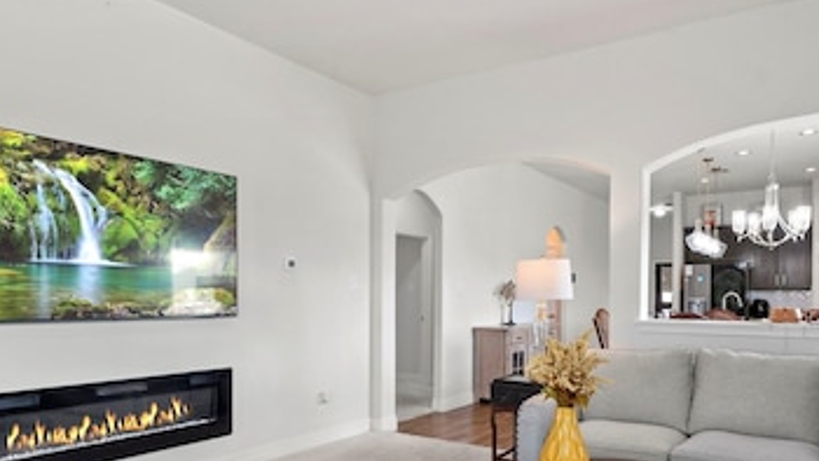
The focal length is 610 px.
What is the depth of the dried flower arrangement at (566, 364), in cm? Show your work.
Edge pixels: (526, 369), (601, 369)
Actual size ~ 25.2 cm
Size in pixels = 601 - 526 = 75 px
Distance from the camera = focal length * actual size / size in pixels = 610 * 25.2 / 75 = 205.0 cm
